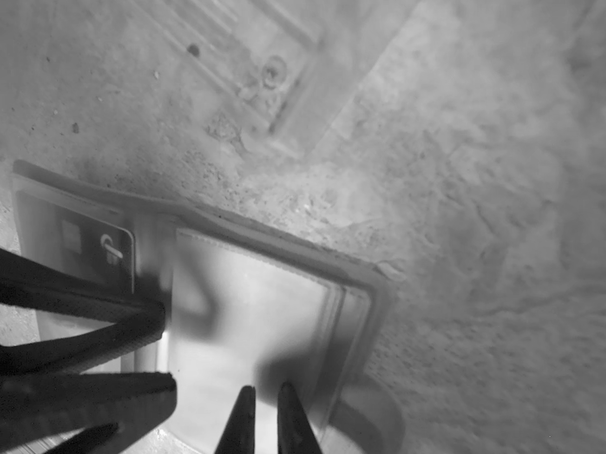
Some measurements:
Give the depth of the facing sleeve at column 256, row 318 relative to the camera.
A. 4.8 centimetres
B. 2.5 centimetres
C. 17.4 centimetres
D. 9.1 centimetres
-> D.
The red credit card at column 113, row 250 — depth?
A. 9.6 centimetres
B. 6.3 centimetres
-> A.
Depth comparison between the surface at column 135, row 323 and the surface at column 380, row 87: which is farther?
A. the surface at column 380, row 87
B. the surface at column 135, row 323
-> B.
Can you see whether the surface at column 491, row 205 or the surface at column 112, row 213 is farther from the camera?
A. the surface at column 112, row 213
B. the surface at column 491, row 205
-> A.
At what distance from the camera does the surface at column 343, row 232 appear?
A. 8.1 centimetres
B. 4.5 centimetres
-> A.
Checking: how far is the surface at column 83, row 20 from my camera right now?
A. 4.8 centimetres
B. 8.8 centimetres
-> B.
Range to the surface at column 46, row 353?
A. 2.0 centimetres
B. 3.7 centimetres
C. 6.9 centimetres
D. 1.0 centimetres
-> C.
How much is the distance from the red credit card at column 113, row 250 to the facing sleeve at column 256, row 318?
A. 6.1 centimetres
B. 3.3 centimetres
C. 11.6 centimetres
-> A.
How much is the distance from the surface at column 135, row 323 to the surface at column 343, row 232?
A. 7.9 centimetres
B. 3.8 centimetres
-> A.
